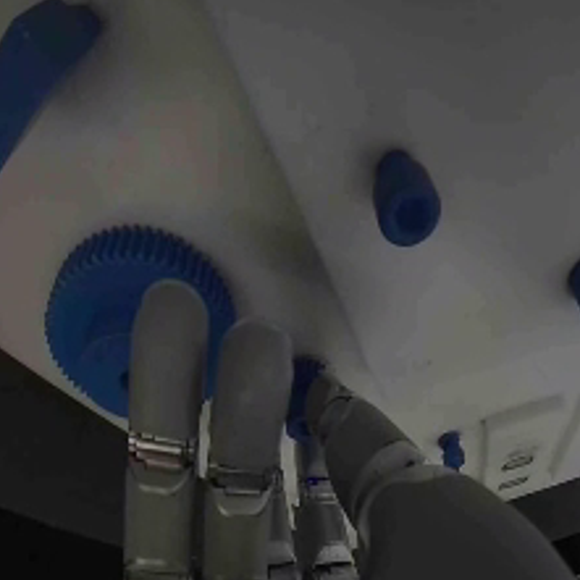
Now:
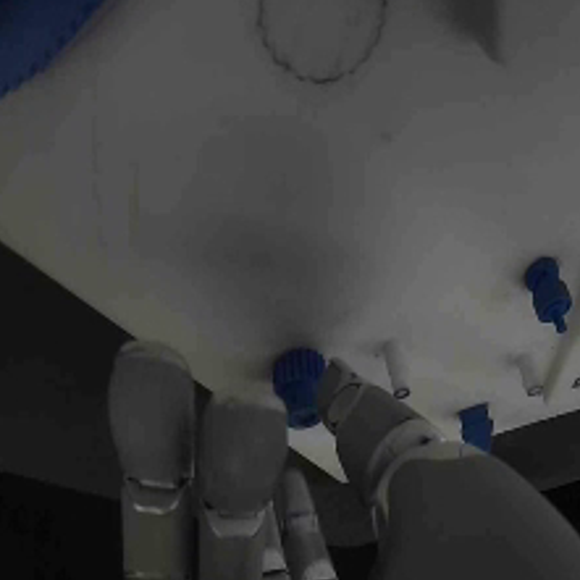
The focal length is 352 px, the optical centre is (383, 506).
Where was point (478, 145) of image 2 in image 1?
[388, 401]
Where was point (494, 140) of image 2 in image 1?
[396, 398]
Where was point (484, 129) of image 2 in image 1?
[389, 396]
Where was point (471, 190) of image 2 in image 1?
[389, 417]
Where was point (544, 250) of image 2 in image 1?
[445, 429]
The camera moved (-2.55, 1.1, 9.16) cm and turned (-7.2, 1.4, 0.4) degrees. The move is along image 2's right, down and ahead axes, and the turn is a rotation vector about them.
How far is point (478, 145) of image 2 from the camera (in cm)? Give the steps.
In image 1: (388, 401)
Lens distortion: too large to triangulate
Depth ≈ 6.8 cm
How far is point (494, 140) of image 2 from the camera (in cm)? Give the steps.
In image 1: (396, 398)
Lens distortion: too large to triangulate
Depth ≈ 6.7 cm
